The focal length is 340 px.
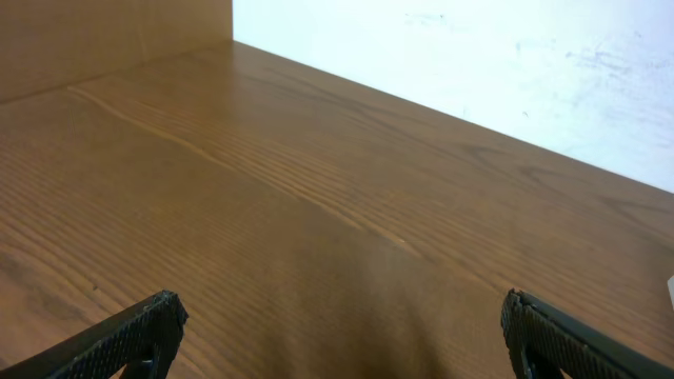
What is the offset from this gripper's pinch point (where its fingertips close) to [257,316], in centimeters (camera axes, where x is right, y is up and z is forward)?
(-6.0, -6.0, 15.8)

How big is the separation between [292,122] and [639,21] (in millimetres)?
470

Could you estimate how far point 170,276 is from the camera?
26.7 centimetres

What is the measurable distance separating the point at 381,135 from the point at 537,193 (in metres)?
0.224

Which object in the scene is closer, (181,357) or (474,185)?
(181,357)

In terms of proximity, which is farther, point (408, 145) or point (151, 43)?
point (151, 43)

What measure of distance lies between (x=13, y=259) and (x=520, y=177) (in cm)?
54.8

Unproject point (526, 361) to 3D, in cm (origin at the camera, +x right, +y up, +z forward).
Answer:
(4.6, -4.2, 8.3)

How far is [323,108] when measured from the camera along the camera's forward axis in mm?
537

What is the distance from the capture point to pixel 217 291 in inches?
10.39

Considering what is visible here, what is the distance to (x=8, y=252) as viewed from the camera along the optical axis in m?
0.259

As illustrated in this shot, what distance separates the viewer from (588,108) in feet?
1.662

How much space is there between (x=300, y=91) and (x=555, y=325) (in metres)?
0.552

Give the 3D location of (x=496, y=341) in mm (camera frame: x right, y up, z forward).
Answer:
(124, -120, 270)

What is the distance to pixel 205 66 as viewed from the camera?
59.0 centimetres

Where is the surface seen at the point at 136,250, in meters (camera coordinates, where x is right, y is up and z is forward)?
(-0.167, -0.049, 0.279)

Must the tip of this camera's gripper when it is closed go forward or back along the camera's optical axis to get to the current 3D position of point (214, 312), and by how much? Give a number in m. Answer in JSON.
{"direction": "forward", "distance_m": 0.155}

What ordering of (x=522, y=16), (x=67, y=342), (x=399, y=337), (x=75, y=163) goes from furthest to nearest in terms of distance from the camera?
(x=522, y=16) > (x=75, y=163) > (x=399, y=337) > (x=67, y=342)

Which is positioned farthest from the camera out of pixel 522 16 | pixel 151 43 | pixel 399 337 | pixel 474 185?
pixel 151 43

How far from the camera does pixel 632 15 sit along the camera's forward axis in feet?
1.422

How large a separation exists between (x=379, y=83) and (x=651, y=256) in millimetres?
464

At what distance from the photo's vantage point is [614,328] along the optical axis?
29.8cm

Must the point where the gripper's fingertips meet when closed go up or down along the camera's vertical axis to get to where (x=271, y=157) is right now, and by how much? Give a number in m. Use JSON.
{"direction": "up", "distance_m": 0.074}

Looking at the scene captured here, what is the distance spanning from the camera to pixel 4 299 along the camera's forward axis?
23.2 centimetres

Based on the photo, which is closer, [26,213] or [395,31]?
[26,213]

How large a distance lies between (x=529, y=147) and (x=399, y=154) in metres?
0.244

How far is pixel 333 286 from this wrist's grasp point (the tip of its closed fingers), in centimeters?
19.5
